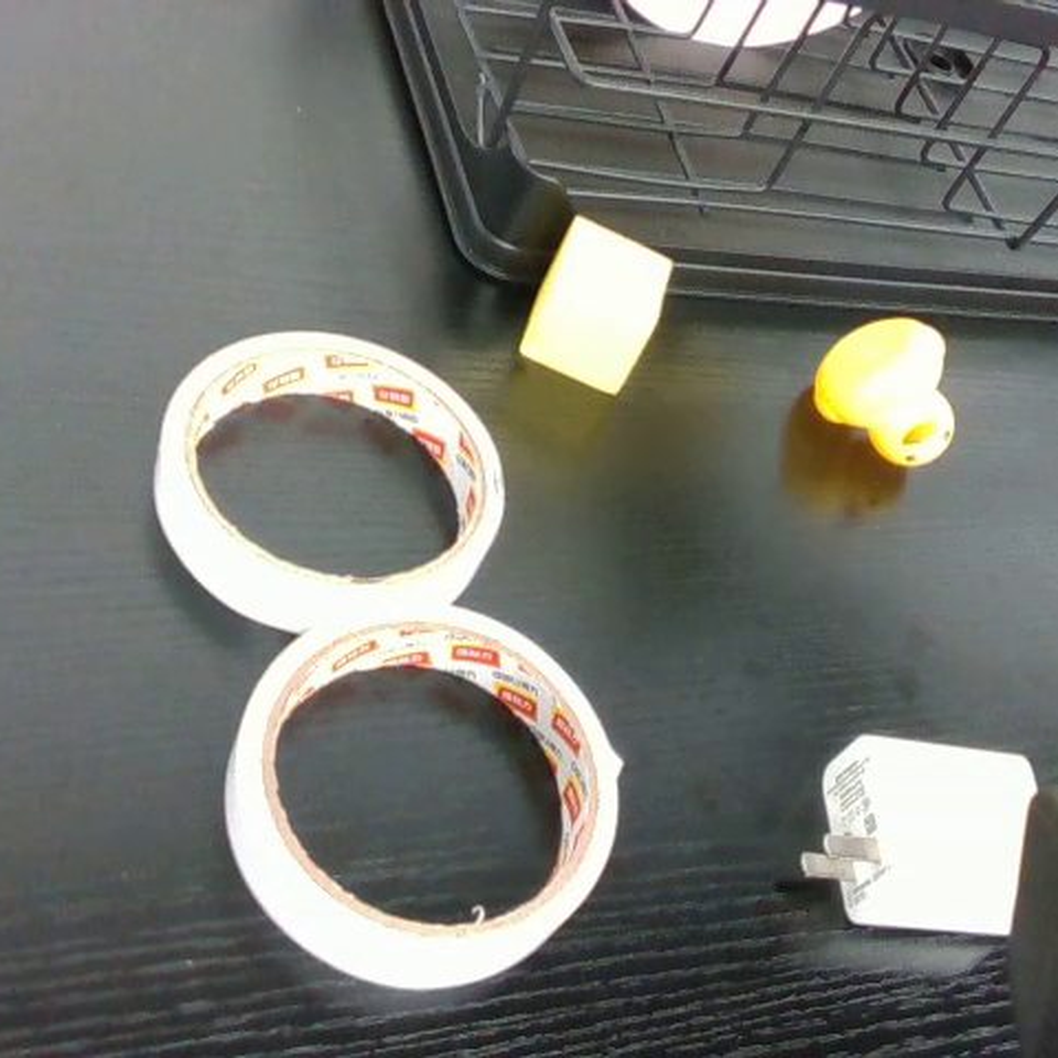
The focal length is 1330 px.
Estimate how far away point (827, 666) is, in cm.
42.9
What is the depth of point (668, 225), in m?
0.512
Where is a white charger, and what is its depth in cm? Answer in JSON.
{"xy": [929, 834], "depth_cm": 36.1}
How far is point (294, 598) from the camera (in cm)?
35.1
